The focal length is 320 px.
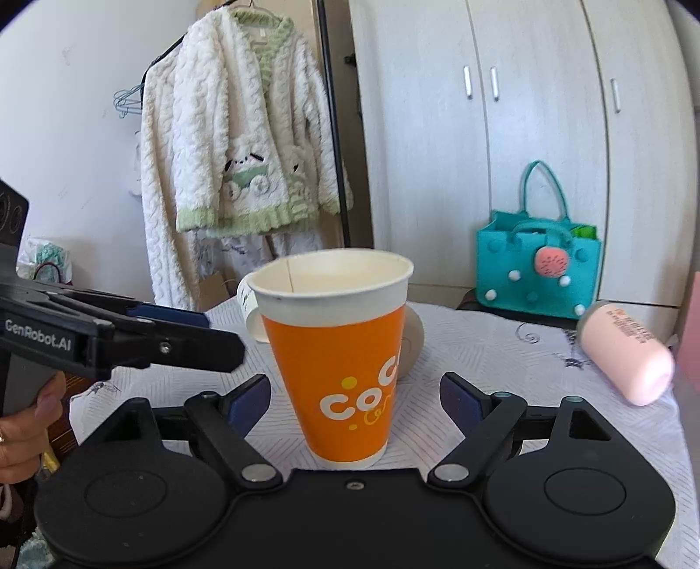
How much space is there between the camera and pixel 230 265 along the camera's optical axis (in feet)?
4.942

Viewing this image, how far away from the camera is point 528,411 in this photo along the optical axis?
82 millimetres

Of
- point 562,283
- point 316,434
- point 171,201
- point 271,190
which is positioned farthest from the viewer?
point 171,201

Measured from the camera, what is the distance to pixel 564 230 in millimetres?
560

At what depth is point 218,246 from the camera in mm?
1541

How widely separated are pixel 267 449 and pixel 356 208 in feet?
3.487

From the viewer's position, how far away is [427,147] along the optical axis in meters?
0.812

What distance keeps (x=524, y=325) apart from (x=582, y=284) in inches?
15.78

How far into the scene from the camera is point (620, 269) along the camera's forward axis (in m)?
0.704

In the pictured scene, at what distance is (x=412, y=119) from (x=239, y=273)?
101.7 centimetres

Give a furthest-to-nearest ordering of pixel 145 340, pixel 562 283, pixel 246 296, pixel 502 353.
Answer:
pixel 562 283, pixel 246 296, pixel 502 353, pixel 145 340

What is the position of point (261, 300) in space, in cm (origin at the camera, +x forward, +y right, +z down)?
(16.0, -4.6, -0.3)

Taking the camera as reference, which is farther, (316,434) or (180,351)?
(316,434)

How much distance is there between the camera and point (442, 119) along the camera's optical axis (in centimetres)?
76.0

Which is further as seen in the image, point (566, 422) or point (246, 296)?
point (246, 296)

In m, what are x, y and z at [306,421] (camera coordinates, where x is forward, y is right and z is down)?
(0.192, -0.028, 0.072)

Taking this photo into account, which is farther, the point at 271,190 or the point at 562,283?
the point at 271,190

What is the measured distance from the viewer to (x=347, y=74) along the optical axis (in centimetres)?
102.1

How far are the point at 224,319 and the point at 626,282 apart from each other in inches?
40.42

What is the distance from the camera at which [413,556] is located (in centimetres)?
3.7

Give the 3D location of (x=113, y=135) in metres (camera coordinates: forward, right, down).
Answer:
(0.968, -1.025, -0.729)

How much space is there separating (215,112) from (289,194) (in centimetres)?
27.8

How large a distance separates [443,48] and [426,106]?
0.629ft
